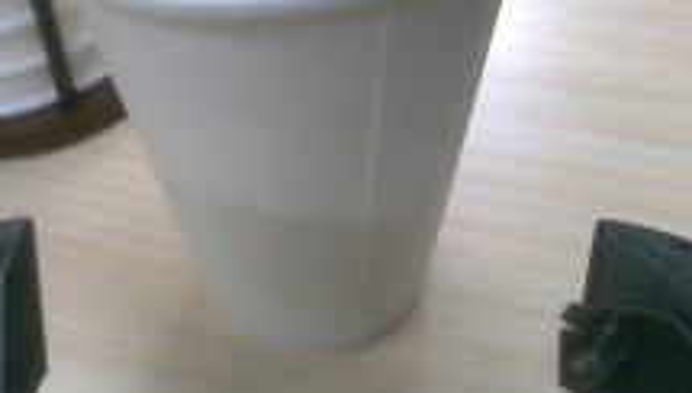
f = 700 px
The camera sees the single white paper cup near 304,62 at a depth of 109 mm.
In camera coordinates, point 107,320 has a depth of 186 mm.
The range from the camera to point 191,265 is 199 mm.
Depth comparison of point 188,182 and point 53,326: the farther is point 53,326.
The single white paper cup near 304,62 and point 188,182 are 43 mm apart.
The depth of point 111,317 is 187 mm.
